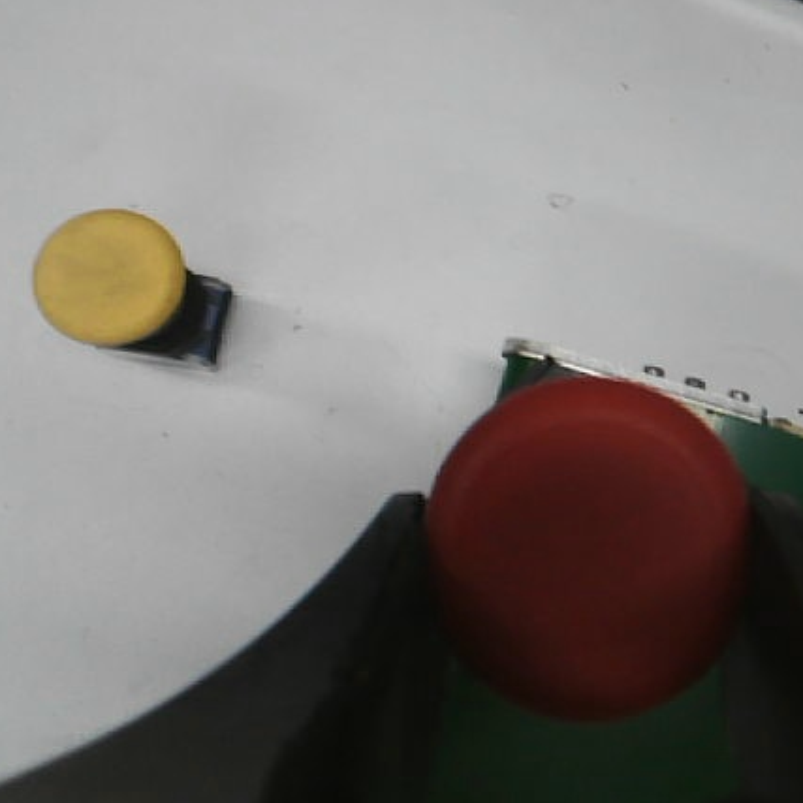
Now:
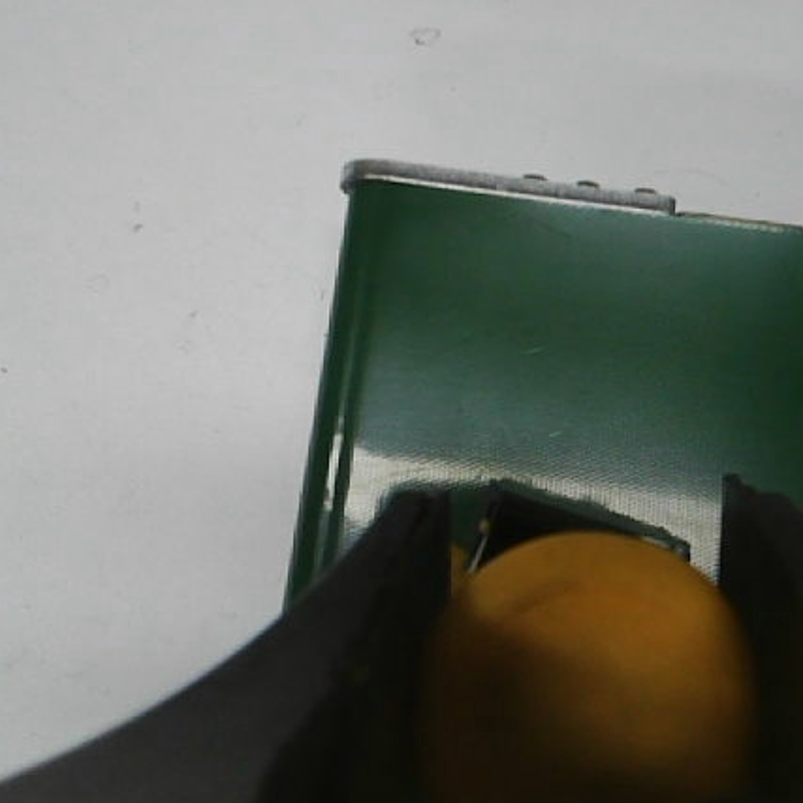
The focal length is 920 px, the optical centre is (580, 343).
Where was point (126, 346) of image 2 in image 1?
[271, 429]
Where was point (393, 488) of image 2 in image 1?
hidden
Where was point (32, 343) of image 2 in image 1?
[193, 414]
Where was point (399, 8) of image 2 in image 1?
[539, 173]
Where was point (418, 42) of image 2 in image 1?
[550, 204]
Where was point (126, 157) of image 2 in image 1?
[295, 265]
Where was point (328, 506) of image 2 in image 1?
hidden
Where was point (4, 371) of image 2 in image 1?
[165, 434]
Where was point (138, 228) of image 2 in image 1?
[296, 328]
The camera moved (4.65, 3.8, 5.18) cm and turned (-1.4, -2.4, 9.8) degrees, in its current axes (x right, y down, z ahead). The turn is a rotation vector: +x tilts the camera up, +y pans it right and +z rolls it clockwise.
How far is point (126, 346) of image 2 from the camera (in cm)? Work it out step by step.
In image 1: (271, 429)
Lens distortion: small
With the camera's turn undone = (271, 429) rotated by (1.4, 2.4, -9.8) degrees = (331, 453)
Shift in x = 331 - 126 = 205 px
Pixels from centre = 331 - 580 = -249 px
Depth = (focal length × move right - pixels from centre × move ahead) / shift = (920 × 4.65 - (-249) × 5.18) / 205 = (4278 - (-1289.82)) / 205 = 5567.82 / 205 = 27.2 cm
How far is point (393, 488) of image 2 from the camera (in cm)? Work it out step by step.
In image 1: hidden, so can't triangulate
Estimated depth ≈ 20.8 cm
